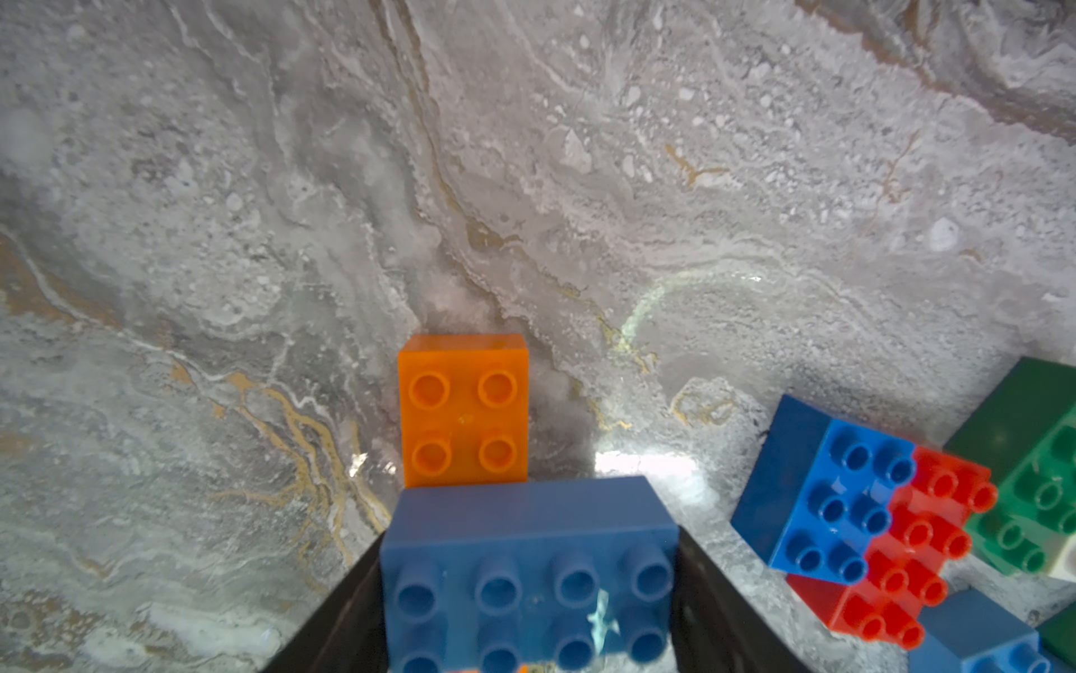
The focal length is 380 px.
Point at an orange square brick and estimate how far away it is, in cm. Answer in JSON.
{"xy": [465, 388], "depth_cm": 9.3}
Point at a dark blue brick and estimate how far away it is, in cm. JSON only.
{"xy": [977, 639], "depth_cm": 14.1}
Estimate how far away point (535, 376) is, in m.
0.115
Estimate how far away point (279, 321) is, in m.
0.104
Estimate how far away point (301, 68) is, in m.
0.093
